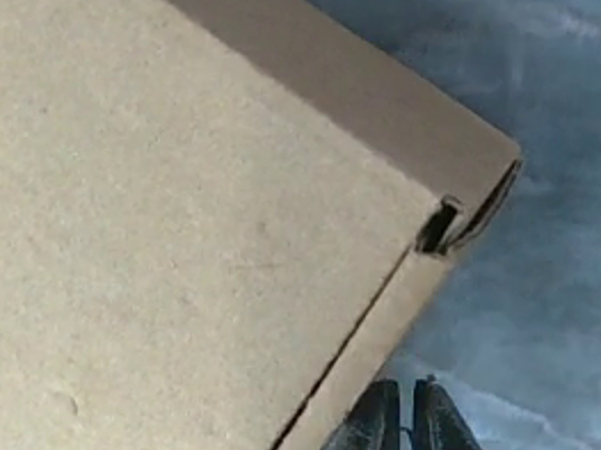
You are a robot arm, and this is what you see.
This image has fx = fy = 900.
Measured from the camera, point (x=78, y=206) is 13.0 centimetres away.
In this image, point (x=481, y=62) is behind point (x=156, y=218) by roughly 2.6 centimetres.
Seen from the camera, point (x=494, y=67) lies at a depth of 15.1 centimetres.
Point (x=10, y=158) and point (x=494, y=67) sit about 7.8 centimetres from each other.
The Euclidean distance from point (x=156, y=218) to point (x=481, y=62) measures 6.3 centimetres.
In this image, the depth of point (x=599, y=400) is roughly 16.2 centimetres.
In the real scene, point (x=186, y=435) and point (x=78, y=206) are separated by 3.7 centimetres, point to point.
